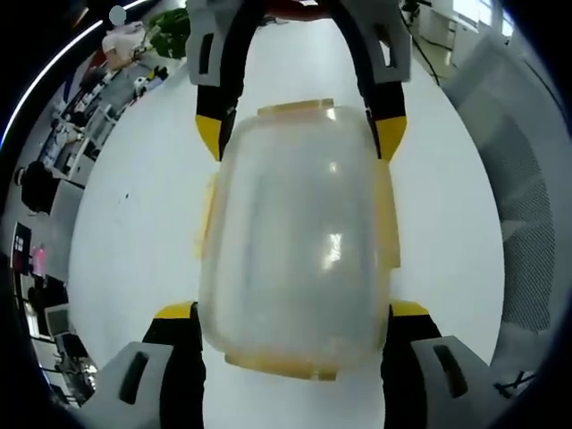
(1) Where along the depth axis is the surface at (160, 206), counting from the camera?
Solution: 23.3 centimetres
(2) Work out how far the white table at pixel (134, 232) is from the camera's viewpoint. (Use absent if it's out of view.)
Solution: 23.4 centimetres
(3) Check whether the distance from the camera to the surface at (150, 140) is below 50 centimetres.
Solution: Yes
